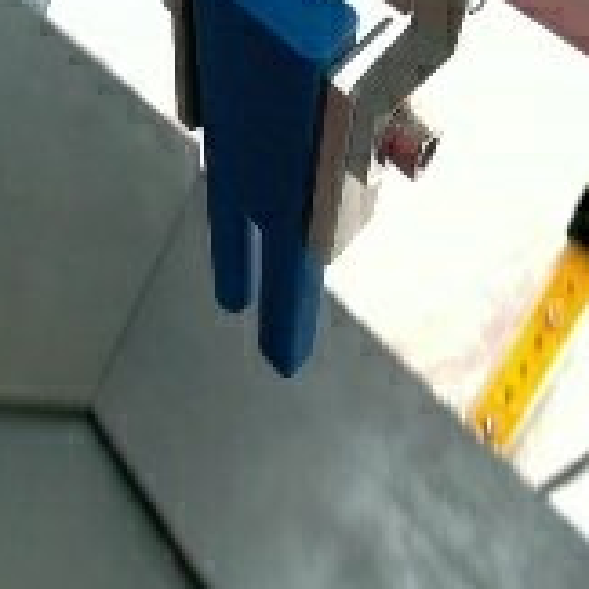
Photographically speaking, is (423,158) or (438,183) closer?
(423,158)

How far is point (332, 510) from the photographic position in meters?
0.370

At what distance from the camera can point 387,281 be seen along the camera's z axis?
0.548m

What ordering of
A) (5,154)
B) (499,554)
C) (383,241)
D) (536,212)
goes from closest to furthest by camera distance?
(5,154), (499,554), (536,212), (383,241)

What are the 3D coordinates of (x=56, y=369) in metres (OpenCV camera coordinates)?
(-0.157, 0.037, 0.362)

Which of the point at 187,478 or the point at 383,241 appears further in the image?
the point at 383,241

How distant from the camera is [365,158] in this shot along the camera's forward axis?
0.111 m

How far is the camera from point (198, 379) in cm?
41.2

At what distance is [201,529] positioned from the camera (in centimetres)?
35.1

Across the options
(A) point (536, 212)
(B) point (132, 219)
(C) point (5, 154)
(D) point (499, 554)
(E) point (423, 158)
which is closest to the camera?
(E) point (423, 158)

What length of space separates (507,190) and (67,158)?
0.373 m

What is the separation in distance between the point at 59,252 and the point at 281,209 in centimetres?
28.7

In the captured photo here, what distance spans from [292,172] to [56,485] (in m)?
0.259

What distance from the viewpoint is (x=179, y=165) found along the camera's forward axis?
518 mm

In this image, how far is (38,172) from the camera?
362 mm

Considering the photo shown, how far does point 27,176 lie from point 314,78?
303 mm

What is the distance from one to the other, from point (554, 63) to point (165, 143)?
34.9cm

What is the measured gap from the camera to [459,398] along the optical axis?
0.515 metres

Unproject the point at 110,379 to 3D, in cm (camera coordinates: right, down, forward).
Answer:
(-13.3, 4.6, 40.2)

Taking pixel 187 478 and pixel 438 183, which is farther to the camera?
pixel 438 183

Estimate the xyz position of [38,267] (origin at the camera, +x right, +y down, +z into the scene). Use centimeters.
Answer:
(-16.7, -1.3, 35.5)

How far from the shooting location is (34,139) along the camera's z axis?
1.182 feet

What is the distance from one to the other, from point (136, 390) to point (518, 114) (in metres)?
0.378
